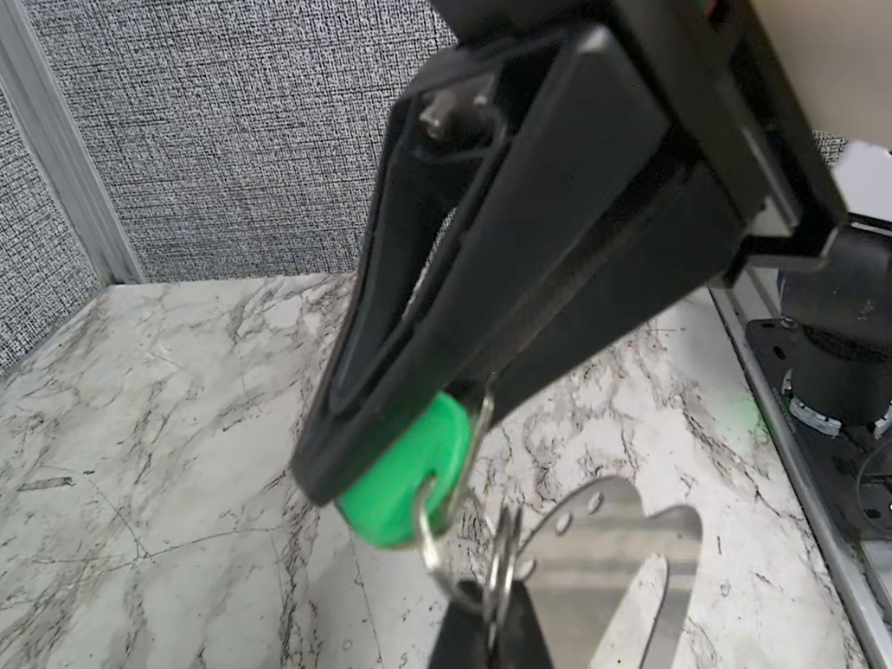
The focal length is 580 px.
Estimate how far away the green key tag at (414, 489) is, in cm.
8.3
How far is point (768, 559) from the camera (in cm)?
34.2
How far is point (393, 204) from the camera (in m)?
0.116
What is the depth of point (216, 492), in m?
0.429
